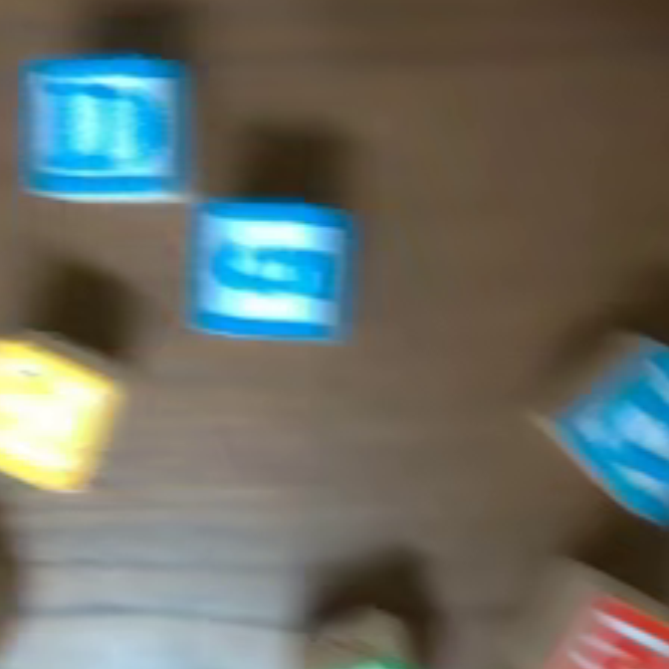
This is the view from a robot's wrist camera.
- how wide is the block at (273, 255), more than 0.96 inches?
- Yes.
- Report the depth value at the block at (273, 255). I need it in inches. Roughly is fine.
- 9 inches.
